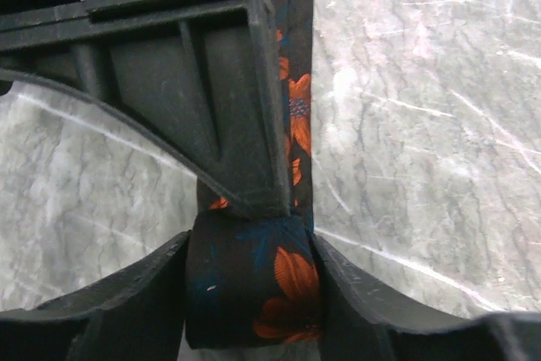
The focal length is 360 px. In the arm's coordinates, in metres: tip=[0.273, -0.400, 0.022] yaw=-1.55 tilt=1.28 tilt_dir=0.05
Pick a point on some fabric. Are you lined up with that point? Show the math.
Fabric: at (253, 284)
Going straight down, the gripper lands at: (251, 242)
Error right in the picture: about 0.005 m
Error up in the picture: about -0.022 m
Picture right, in the arm's axes = (cos(yaw), sin(yaw)) = (cos(-1.55), sin(-1.55)) = (0.021, -1.000)
Picture up, in the arm's axes = (-sin(yaw), cos(yaw)) = (1.000, 0.021)
Move = error right * picture right + error up * picture up = 0.005 * (0.021, -1.000) + (-0.022) * (1.000, 0.021) = (-0.022, -0.005) m
New position = tip + move = (0.273, -0.400) + (-0.022, -0.005) = (0.251, -0.405) m
Distance to move = sqrt((-0.022)^2 + (-0.005)^2) = 0.023 m
Lined up (within 0.02 m)? 0.023 >= 0.02, so no
